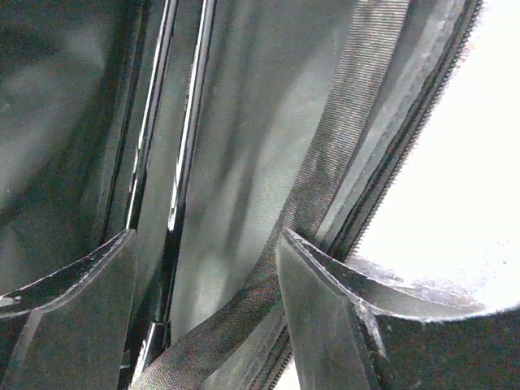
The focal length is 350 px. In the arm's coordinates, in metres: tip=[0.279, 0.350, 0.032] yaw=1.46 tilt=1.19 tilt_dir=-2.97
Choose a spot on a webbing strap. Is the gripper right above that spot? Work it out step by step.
Webbing strap: pixel (323, 187)
Where the gripper would land: (231, 239)
Offset right in the image ≈ 0.046 m
Offset up in the image ≈ 0.018 m
Image right, in the arm's axes = (cos(yaw), sin(yaw)) = (cos(1.46), sin(1.46)) = (0.111, 0.994)
Image up, in the arm's axes = (-sin(yaw), cos(yaw)) = (-0.994, 0.111)
Move = offset right * image right + offset up * image up = 0.046 * (0.111, 0.994) + 0.018 * (-0.994, 0.111) = (-0.013, 0.048) m
Goal = tip + move = (0.279, 0.350) + (-0.013, 0.048) = (0.266, 0.398) m
Length of the move = sqrt((-0.013)^2 + 0.048^2) = 0.050 m
Lined up (within 0.02 m)? 0.050 >= 0.02, so no
